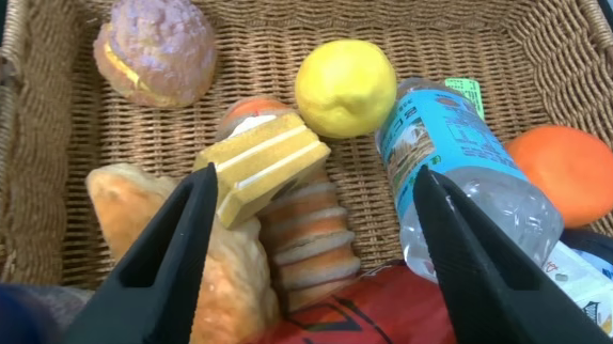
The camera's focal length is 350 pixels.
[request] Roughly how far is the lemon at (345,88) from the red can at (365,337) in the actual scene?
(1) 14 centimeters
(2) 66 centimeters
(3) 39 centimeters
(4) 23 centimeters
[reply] (1)
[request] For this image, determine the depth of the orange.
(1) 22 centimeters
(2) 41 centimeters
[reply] (1)
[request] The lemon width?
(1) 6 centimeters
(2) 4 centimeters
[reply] (1)
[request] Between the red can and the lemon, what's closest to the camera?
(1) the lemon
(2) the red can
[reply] (2)
